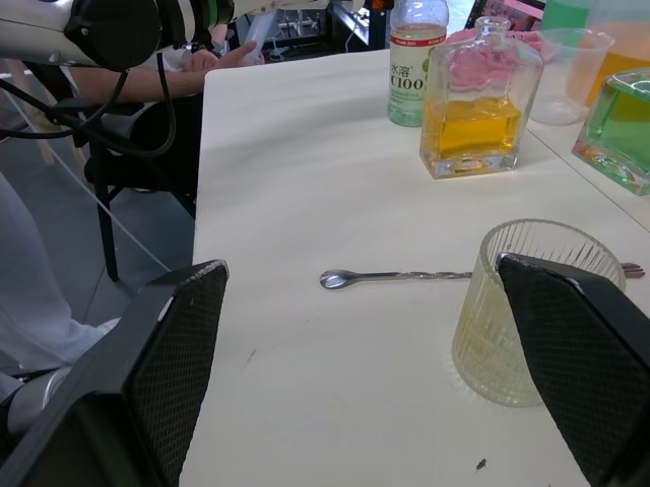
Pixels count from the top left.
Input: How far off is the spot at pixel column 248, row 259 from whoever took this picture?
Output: Roughly 344 millimetres.
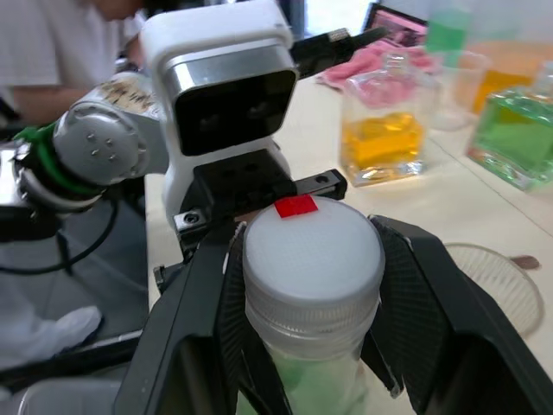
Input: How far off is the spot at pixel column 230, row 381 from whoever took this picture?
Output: Roughly 68 millimetres.
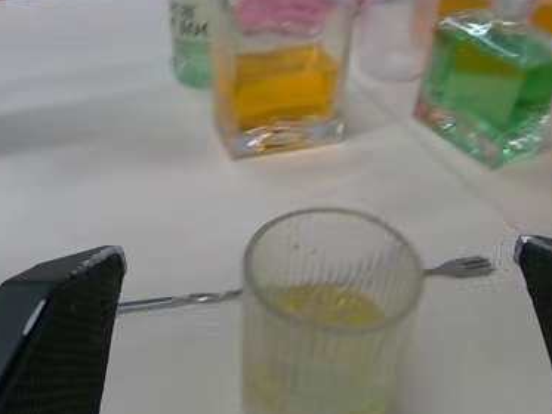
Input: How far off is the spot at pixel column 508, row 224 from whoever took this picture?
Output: Roughly 392 millimetres.
